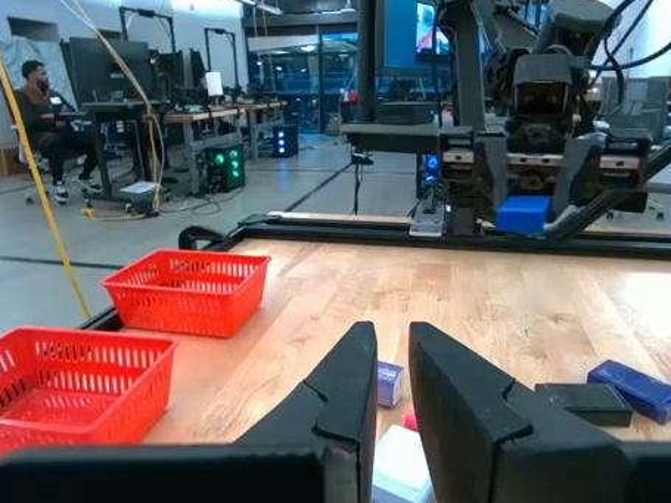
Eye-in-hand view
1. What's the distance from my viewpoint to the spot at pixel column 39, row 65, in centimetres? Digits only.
398.4
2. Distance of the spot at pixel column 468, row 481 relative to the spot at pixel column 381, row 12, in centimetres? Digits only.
110.5
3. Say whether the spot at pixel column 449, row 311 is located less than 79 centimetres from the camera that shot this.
yep
